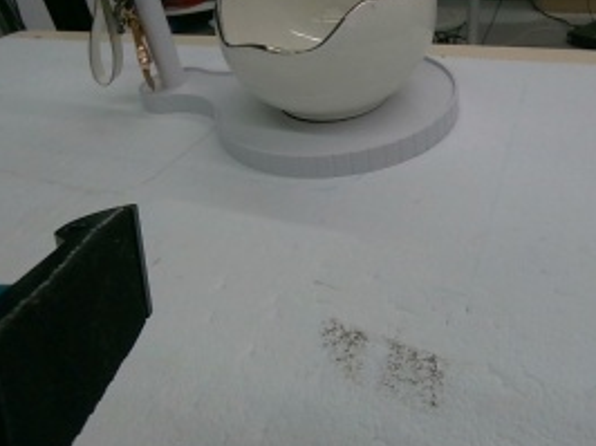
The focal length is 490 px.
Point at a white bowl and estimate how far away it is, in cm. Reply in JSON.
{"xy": [299, 23], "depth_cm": 34.7}
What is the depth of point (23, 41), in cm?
62.0
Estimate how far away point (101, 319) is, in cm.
7.7
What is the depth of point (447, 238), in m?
0.23
